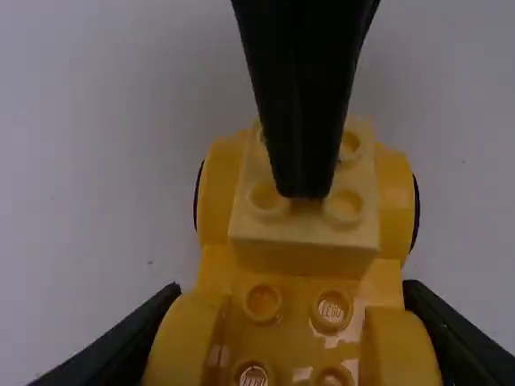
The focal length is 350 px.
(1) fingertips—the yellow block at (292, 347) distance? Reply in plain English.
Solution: Around 20 millimeters, I'd say.
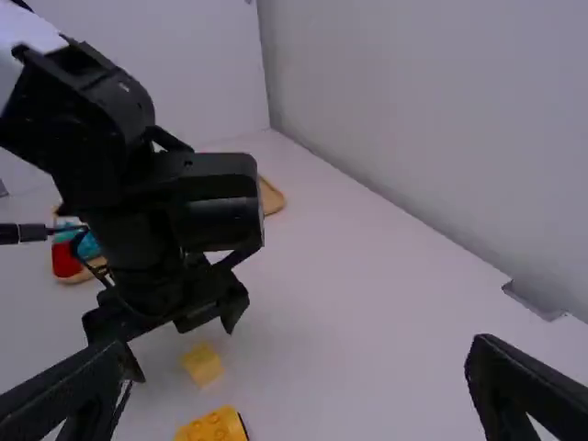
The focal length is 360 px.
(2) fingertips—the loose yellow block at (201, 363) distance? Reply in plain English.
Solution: Around 311 millimeters, I'd say.
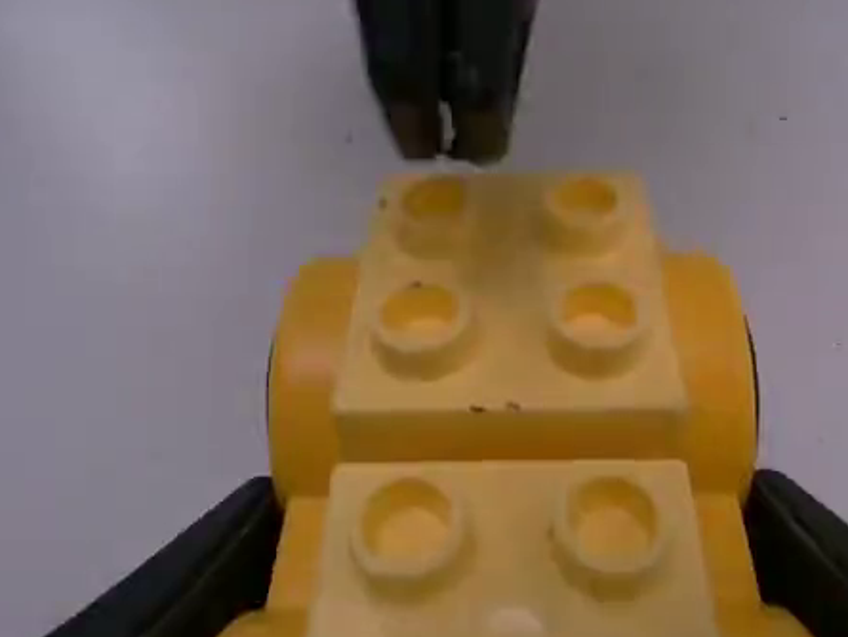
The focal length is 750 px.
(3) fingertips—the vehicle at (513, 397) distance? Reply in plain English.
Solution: Around 30 millimeters, I'd say.
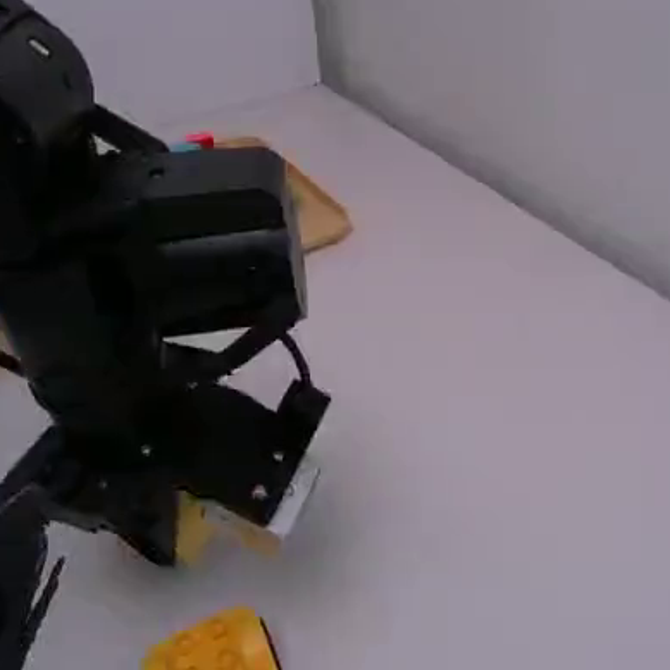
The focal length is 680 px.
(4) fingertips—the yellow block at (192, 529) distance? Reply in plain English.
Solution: Around 306 millimeters, I'd say.
